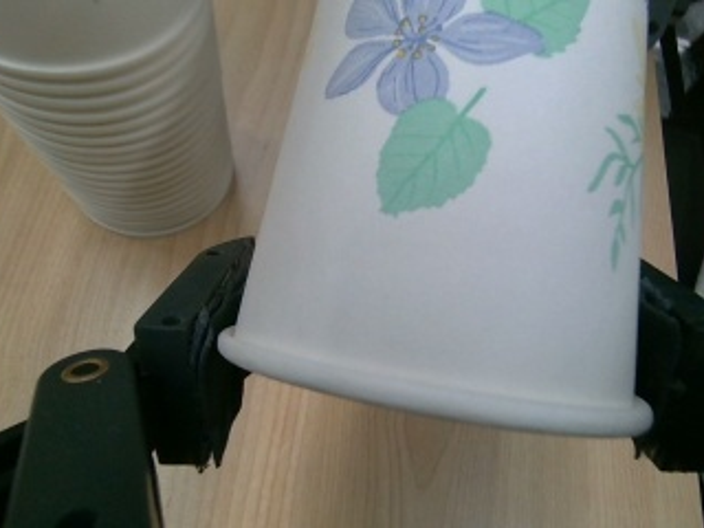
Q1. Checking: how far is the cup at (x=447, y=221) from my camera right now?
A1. 6.2 centimetres

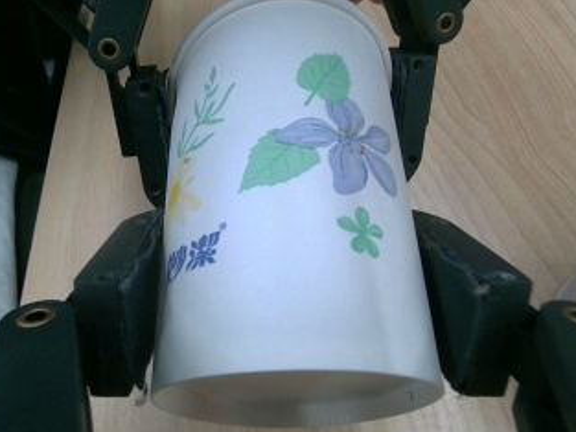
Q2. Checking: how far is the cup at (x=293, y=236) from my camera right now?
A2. 6.3 centimetres

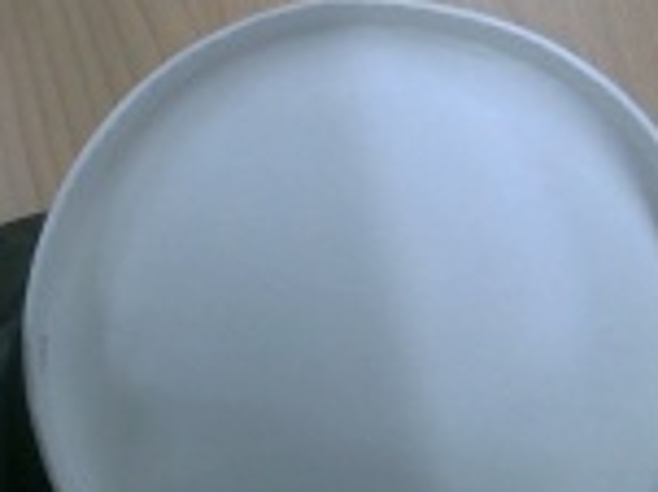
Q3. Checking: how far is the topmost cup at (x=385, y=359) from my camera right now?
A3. 7.5 centimetres

